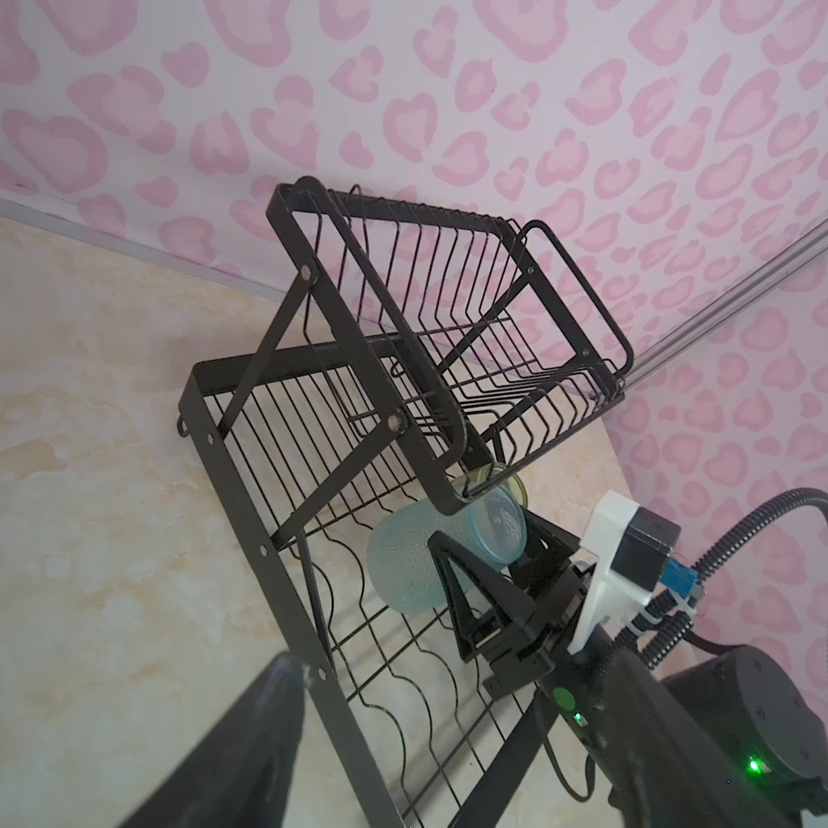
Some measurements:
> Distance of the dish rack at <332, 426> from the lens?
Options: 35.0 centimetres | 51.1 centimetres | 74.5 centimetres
51.1 centimetres
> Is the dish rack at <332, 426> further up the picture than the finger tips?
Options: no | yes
yes
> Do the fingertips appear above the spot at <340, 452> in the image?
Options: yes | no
no
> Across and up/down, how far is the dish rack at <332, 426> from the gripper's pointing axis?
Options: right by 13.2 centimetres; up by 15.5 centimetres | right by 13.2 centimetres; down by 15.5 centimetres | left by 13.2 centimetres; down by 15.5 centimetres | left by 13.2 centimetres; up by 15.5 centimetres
left by 13.2 centimetres; down by 15.5 centimetres
